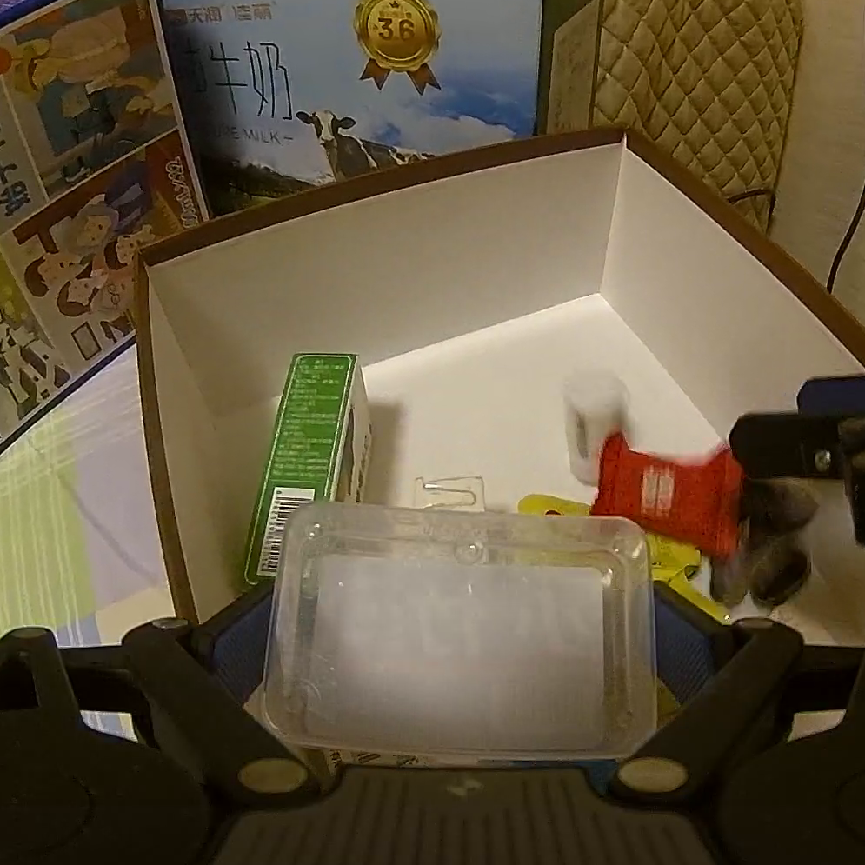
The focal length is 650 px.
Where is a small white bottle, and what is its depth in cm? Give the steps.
Pixel: (598, 420)
Opposite edges: (566, 430), (626, 425)
Span in pixels = √((626 − 566)² + (430 − 425)²) = 60 px
Physical span ≈ 2.8 cm
Depth = focal length × physical span / span in pixels = 650 × 2.8 / 60 = 30.3 cm
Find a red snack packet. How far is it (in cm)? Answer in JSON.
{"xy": [689, 502], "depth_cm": 25.9}
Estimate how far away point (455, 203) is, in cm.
29.3
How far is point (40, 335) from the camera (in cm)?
30.7
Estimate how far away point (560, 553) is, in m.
0.134
